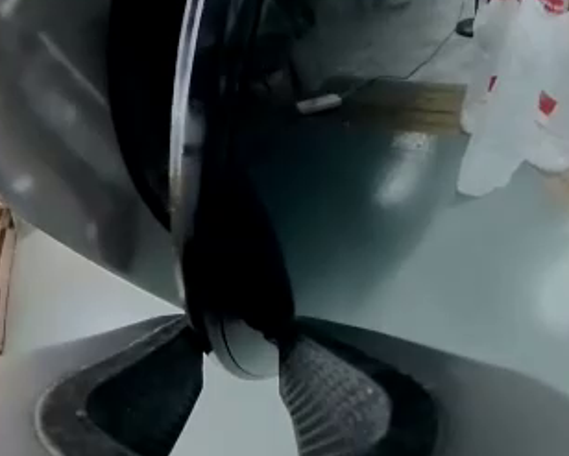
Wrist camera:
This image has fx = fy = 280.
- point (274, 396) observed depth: 22.5 in
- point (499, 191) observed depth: 27.3 in
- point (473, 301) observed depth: 23.4 in
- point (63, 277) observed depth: 31.3 in
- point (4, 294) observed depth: 30.7 in
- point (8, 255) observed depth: 33.9 in
